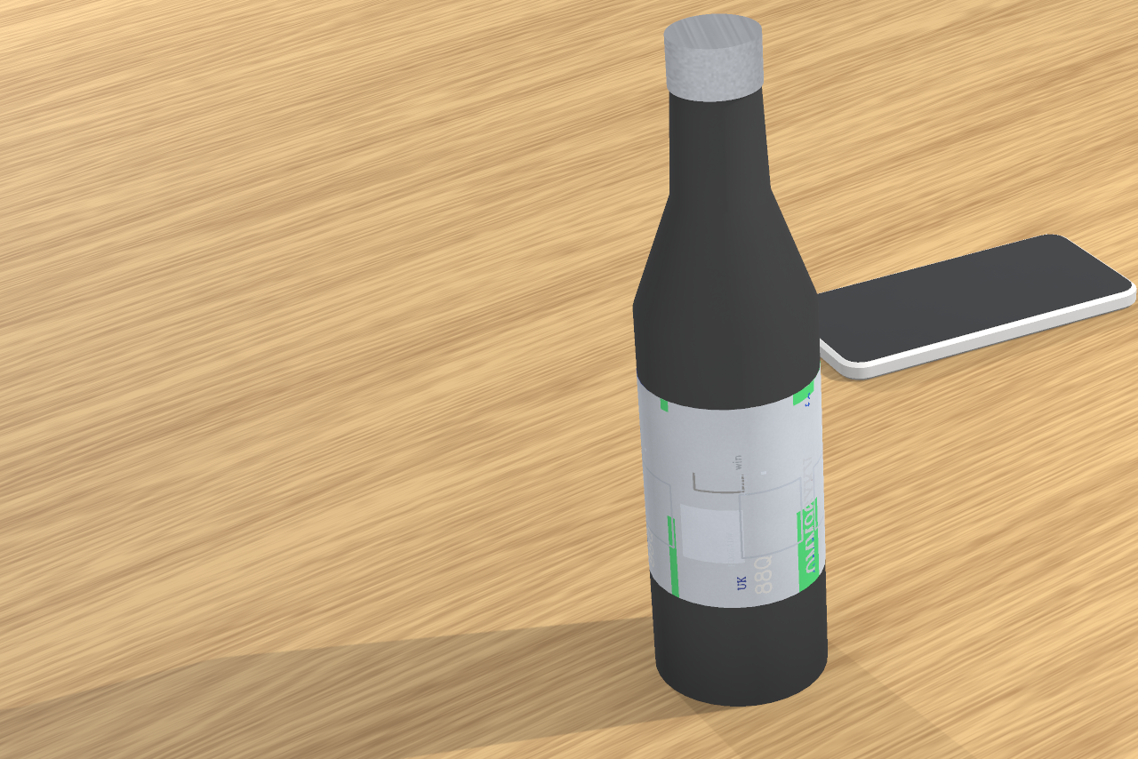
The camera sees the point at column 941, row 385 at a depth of 105.5 cm.
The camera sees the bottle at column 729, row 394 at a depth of 81.1 cm.
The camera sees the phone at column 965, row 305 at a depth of 109.9 cm.
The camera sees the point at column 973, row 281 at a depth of 111.8 cm.
